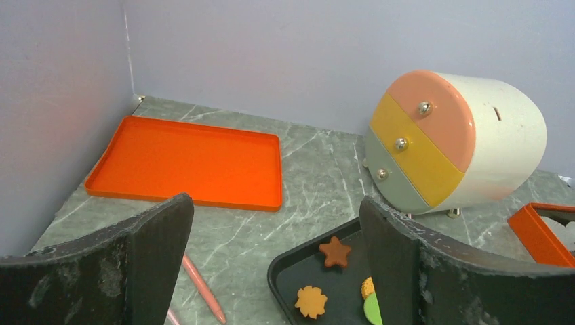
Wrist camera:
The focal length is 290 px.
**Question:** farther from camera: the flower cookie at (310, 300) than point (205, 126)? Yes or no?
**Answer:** No

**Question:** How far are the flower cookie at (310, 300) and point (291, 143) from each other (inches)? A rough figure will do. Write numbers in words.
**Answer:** Fourteen inches

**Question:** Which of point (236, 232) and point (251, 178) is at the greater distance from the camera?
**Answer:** Point (251, 178)

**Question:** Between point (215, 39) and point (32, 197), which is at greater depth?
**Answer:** Point (215, 39)

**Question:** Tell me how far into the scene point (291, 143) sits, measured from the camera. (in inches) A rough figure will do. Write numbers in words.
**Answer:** Twenty-six inches

